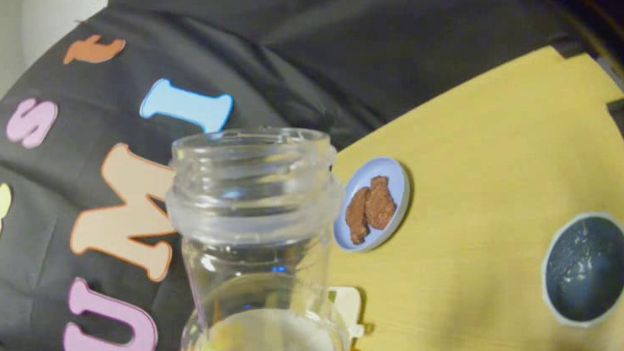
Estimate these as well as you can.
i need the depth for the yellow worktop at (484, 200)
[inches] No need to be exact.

About 12 in

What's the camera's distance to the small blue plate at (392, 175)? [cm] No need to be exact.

About 49 cm

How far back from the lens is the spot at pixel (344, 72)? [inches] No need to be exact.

About 38 in

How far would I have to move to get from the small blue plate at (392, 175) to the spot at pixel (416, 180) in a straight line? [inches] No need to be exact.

About 2 in

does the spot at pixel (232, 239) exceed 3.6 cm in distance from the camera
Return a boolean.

True

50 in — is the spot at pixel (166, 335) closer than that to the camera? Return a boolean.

True

